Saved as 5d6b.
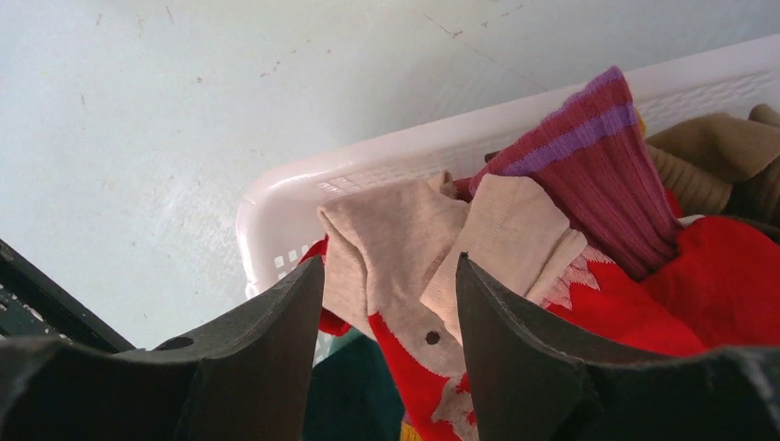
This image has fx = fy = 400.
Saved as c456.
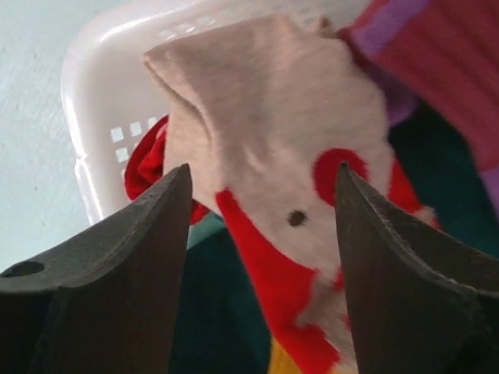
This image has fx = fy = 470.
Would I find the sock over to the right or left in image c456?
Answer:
right
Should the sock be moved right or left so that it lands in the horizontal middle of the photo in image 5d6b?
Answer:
left
